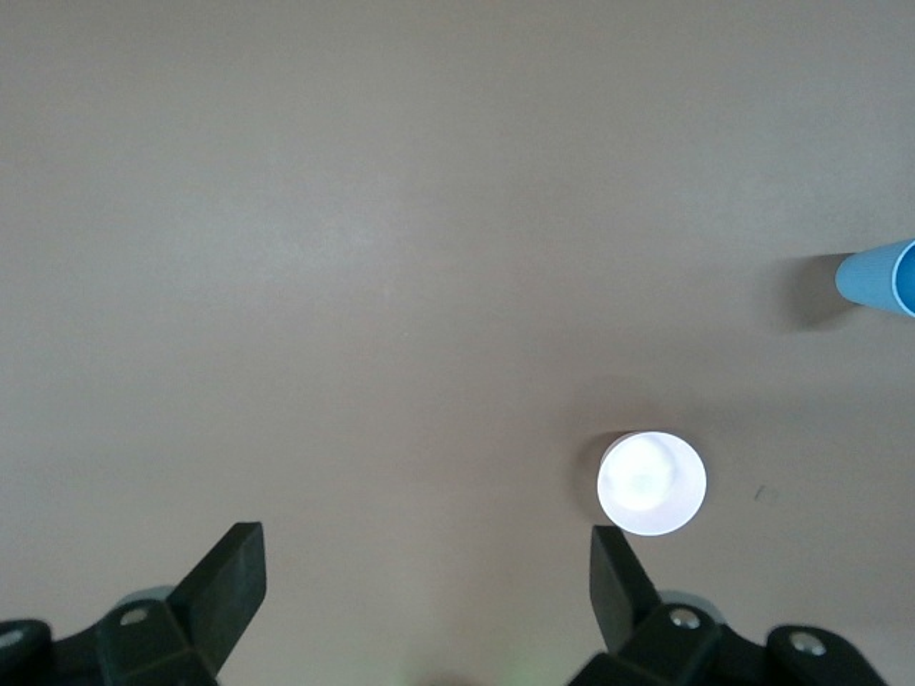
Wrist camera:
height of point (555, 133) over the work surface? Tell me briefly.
Measured up from the work surface, point (555, 133) is at 0.0 cm.
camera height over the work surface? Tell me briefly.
The lens's height over the work surface is 63.4 cm.
